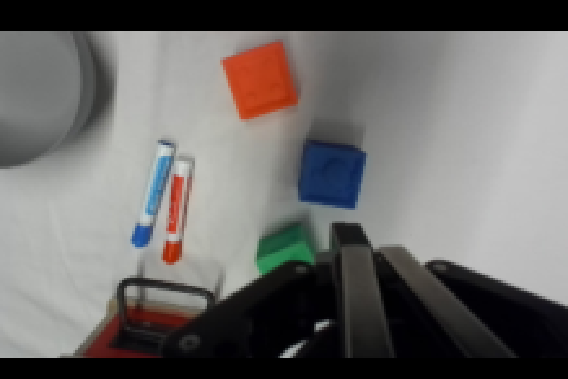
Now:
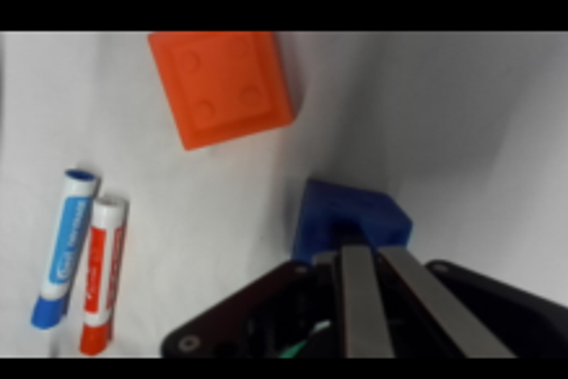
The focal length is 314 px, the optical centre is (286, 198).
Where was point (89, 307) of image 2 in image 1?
[171, 229]
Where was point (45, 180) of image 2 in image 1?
[140, 149]
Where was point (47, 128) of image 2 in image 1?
[143, 115]
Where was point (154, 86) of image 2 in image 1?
[211, 87]
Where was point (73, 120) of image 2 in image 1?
[160, 110]
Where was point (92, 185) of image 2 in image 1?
[172, 150]
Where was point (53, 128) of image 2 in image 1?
[146, 115]
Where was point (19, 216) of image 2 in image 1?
[121, 174]
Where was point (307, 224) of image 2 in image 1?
[308, 158]
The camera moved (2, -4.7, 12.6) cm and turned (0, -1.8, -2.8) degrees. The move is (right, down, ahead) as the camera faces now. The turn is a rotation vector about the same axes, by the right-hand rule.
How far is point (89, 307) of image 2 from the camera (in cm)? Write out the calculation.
Match in image 1: (171, 229)
Lens distortion: small
Corrected for the turn = (171, 229) rotated by (0, 1.8, 2.8) degrees = (181, 223)
Shift in x = 181 − 89 = 92 px
Pixels from centre = 181 − 286 = -105 px
Depth = (focal length × move right − pixels from centre × move ahead) ÷ shift = (314 × 2 − (-105) × 12.6) ÷ 92 = (628 − (-1323)) ÷ 92 = 1951 ÷ 92 = 21.2 cm
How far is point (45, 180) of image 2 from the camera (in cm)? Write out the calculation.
Match in image 1: (140, 149)
Lens distortion: small
Corrected for the turn = (140, 149) rotated by (0, 1.8, 2.8) degrees = (154, 143)
Shift in x = 154 − 45 = 109 px
Pixels from centre = 154 − 286 = -132 px
Depth = (focal length × move right − pixels from centre × move ahead) ÷ shift = (314 × 2 − (-132) × 12.6) ÷ 109 = (628 − (-1663.2)) ÷ 109 = 2291.2 ÷ 109 = 21.0 cm
